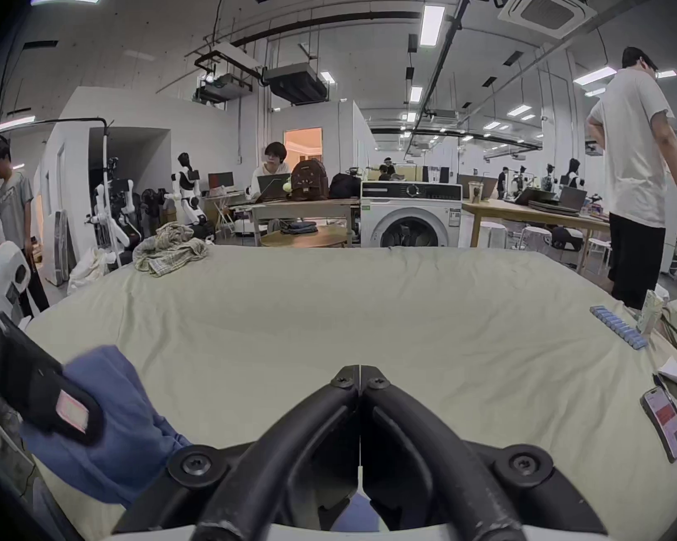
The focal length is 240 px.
Estimate the distance between the camera and the spot at pixel (549, 165).
a. 3.23 m
b. 6.00 m
a. 3.23 m

Looking at this photo, is the spot at pixel (161, 173) or the spot at pixel (299, 372) farther from where the picture was taken?
a. the spot at pixel (161, 173)
b. the spot at pixel (299, 372)
a. the spot at pixel (161, 173)

please estimate depth for the spot at pixel (200, 158)
a. 2.10 m
b. 4.41 m
b. 4.41 m

